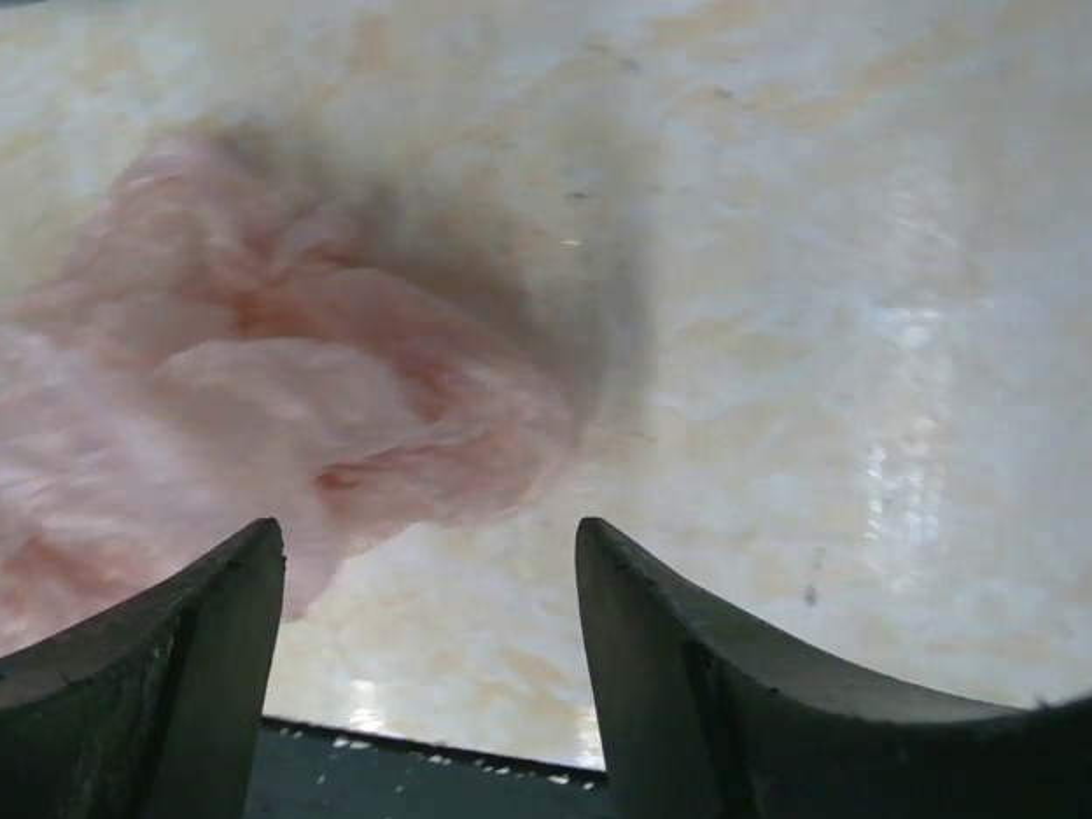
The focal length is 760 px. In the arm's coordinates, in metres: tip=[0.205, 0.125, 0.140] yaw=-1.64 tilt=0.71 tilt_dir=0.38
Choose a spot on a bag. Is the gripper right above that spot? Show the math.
Bag: pixel (179, 438)
Going straight down, the gripper lands at: (532, 429)
Error right in the picture ≈ -0.080 m
Error up in the picture ≈ 0.005 m
Picture right, in the arm's axes = (cos(yaw), sin(yaw)) = (cos(-1.64), sin(-1.64)) = (-0.069, -0.998)
Picture up, in the arm's axes = (-sin(yaw), cos(yaw)) = (0.998, -0.069)
Move = error right · picture right + error up · picture up = -0.080 · (-0.069, -0.998) + 0.005 · (0.998, -0.069) = (0.011, 0.079) m
Target = tip + move = (0.205, 0.125) + (0.011, 0.079) = (0.216, 0.204) m
Length of the move = √(0.011² + 0.079²) = 0.080 m
Lined up (within 0.02 m)? 0.080 ≥ 0.02, so no
